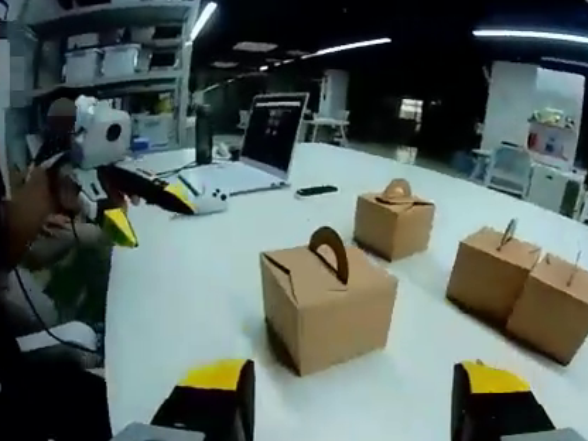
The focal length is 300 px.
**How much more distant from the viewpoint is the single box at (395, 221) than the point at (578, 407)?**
It's 27.7 cm farther away.

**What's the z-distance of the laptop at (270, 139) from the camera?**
I'd say 90.1 cm.

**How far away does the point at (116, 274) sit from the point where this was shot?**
I'd estimate 38.6 cm.

